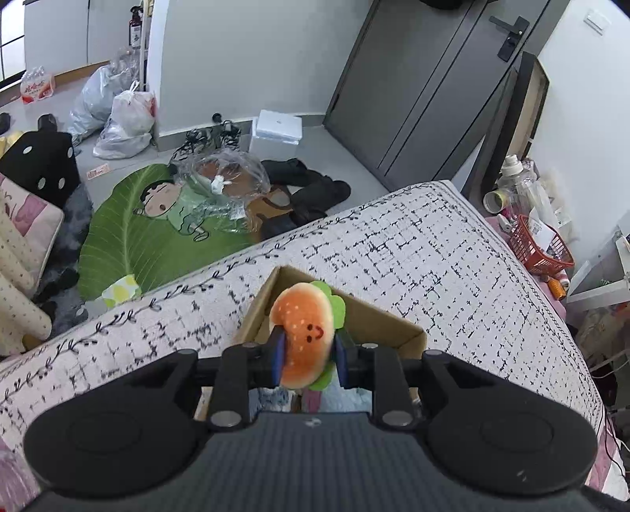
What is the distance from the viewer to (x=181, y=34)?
0.705 metres

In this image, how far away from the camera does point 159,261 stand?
2.595 ft

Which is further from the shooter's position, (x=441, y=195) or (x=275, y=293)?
(x=441, y=195)

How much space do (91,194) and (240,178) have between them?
0.584m

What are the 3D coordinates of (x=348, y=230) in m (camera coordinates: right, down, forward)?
(0.053, -0.046, 0.420)

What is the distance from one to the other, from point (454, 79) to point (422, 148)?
35.1cm

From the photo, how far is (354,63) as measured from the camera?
1216mm

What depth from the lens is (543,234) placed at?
55.1 cm

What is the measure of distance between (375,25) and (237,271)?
1380 mm

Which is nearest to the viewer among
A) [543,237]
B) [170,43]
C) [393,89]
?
[543,237]

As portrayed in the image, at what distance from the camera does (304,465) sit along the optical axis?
4.6cm

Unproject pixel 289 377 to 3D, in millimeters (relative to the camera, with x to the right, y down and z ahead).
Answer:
(-11, 55, 133)

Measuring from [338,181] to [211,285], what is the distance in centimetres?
95.5

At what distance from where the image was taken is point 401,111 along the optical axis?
1150mm

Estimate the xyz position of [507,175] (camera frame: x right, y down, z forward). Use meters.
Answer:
(0.517, -0.231, 0.624)

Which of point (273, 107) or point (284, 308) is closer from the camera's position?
point (284, 308)

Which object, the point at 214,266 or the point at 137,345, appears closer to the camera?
the point at 137,345

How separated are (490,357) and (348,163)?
1.204 metres

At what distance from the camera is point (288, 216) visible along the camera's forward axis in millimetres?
1013

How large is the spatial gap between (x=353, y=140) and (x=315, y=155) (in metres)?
0.252

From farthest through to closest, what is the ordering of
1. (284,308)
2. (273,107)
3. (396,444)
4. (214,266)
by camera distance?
(273,107)
(214,266)
(284,308)
(396,444)

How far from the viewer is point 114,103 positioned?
80.4cm

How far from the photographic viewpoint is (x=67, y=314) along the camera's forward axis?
591 mm
